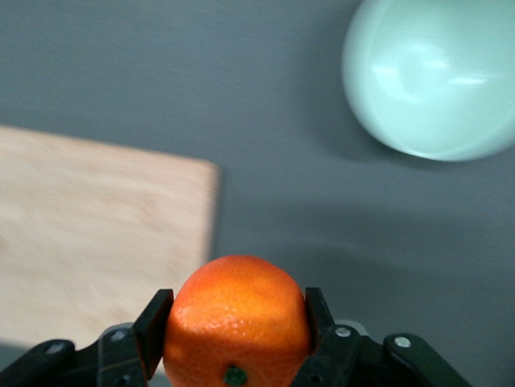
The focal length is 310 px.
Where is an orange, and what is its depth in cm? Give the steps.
Pixel: (238, 326)
Endpoints: (167, 321), (307, 321)
Apparent size = 307 - 167 = 140 px
Physical size ≈ 5.9 cm
Distance from the camera = focal length × physical size / apparent size = 310 × 5.9 / 140 = 13.1 cm
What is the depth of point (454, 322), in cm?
31.7
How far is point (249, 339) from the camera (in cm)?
12.0
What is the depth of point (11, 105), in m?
0.292
